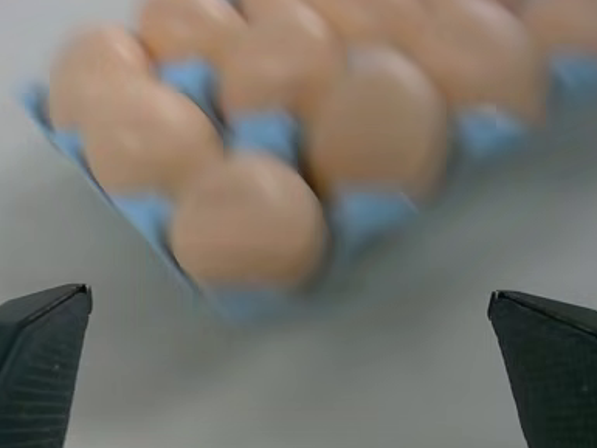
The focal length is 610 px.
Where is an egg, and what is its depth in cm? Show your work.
Position in the image: (245, 228)
Edge pixels: (172, 220), (323, 220)
Size in the image = 323 - 172 = 151 px
Physical size ≈ 3.9 cm
Depth = focal length * physical size / size in the image = 610 * 3.9 / 151 = 15.8 cm
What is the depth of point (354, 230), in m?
0.169
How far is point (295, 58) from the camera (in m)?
0.180
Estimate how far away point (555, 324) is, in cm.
8.2
